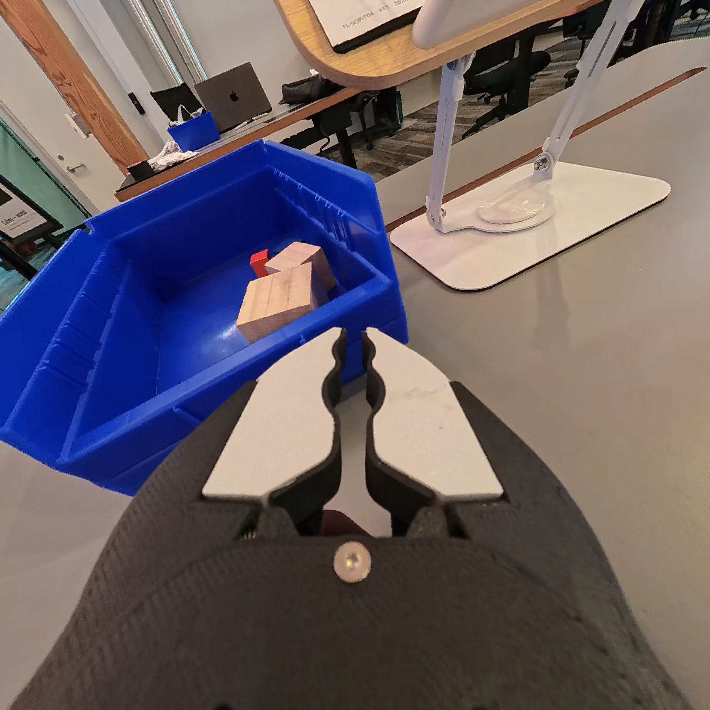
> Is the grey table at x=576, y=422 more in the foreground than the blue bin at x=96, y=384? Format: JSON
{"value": true}
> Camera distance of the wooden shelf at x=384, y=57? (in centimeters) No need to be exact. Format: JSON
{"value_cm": 17}
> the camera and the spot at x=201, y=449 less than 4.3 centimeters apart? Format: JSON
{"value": false}
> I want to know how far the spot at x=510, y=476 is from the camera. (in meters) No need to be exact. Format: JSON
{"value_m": 0.07}
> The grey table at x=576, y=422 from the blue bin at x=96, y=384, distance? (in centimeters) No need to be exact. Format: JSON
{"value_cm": 29}
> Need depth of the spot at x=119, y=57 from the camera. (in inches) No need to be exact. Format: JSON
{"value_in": 98}
